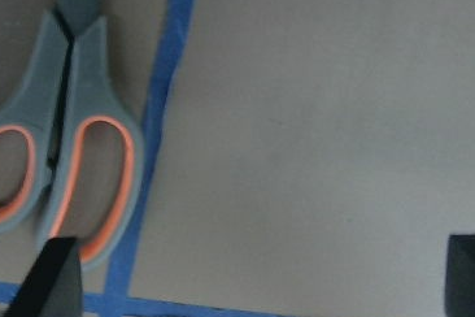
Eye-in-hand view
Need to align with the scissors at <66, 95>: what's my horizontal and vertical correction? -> Move 6.8 centimeters to the left and 4.3 centimeters up.
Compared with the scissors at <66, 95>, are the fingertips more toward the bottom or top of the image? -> The fingertips are nearer the bottom of the image than the scissors at <66, 95>.
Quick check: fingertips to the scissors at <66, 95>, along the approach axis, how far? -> About 7.4 centimeters along the axis.
